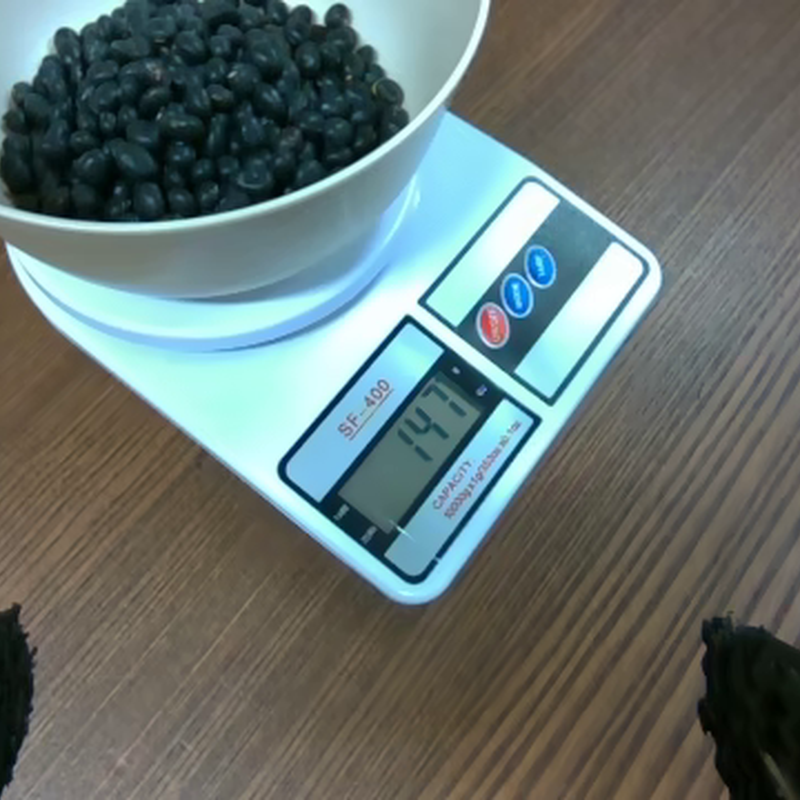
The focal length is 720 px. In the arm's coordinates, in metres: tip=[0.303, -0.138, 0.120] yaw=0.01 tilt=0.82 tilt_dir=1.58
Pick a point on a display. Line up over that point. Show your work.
Display: at (436, 421)
Spot straight below the gripper: (379, 669)
Error right in the picture ~ 0.019 m
Error up in the picture ~ 0.074 m
Picture right, in the arm's axes = (cos(yaw), sin(yaw)) = (cos(0.01), sin(0.01)) = (1.000, 0.010)
Picture up, in the arm's axes = (-sin(yaw), cos(yaw)) = (-0.010, 1.000)
Move = error right * picture right + error up * picture up = 0.019 * (1.000, 0.010) + 0.074 * (-0.010, 1.000) = (0.018, 0.074) m
Target = tip + move = (0.303, -0.138) + (0.018, 0.074) = (0.321, -0.064) m
Length of the move = sqrt(0.018**2 + 0.074**2) = 0.076 m
Lined up before the move (within 0.02 m)? 0.076 >= 0.02, so no
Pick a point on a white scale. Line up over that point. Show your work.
White scale: at (376, 385)
Spot straight below the gripper: (379, 669)
Error right in the picture ~ -0.001 m
Error up in the picture ~ 0.084 m
Picture right, in the arm's axes = (cos(yaw), sin(yaw)) = (cos(0.01), sin(0.01)) = (1.000, 0.010)
Picture up, in the arm's axes = (-sin(yaw), cos(yaw)) = (-0.010, 1.000)
Move = error right * picture right + error up * picture up = -0.001 * (1.000, 0.010) + 0.084 * (-0.010, 1.000) = (-0.002, 0.084) m
Target = tip + move = (0.303, -0.138) + (-0.002, 0.084) = (0.301, -0.054) m
Length of the move = sqrt((-0.002)**2 + 0.084**2) = 0.084 m
Lined up before the move (within 0.02 m)? 0.084 >= 0.02, so no
